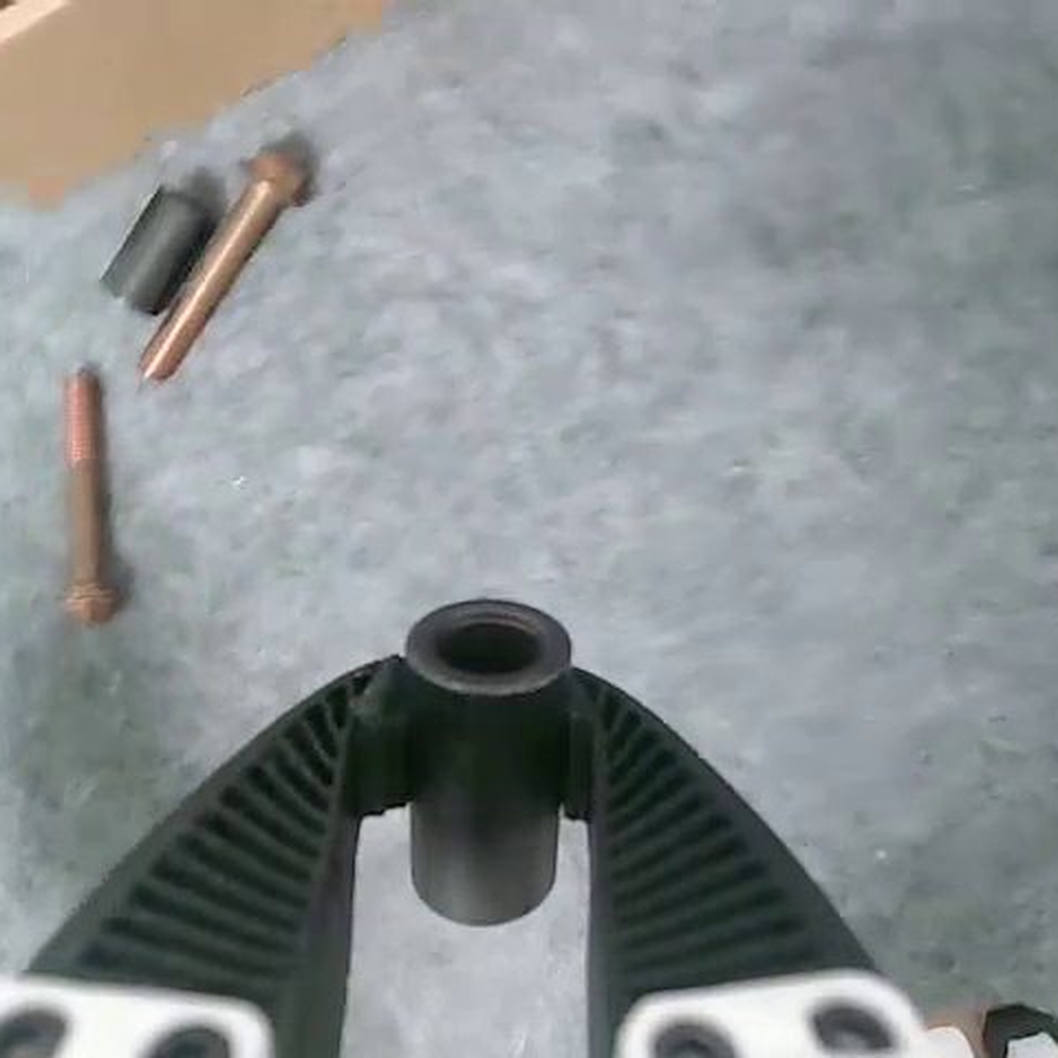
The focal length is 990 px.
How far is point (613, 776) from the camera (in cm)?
10.9
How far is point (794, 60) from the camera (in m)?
0.25
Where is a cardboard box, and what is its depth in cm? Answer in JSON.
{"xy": [34, 93], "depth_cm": 25.1}
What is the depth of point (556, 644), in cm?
11.8
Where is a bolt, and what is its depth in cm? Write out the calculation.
Location: (274, 177)
Edge pixels: (164, 381), (286, 156)
Size in pixels = √((286 − 164)² + (381 − 156)²) = 256 px
Real size ≈ 7.5 cm
Distance = focal length × real size ÷ size in pixels = 990 × 7.5 ÷ 256 = 29.0 cm
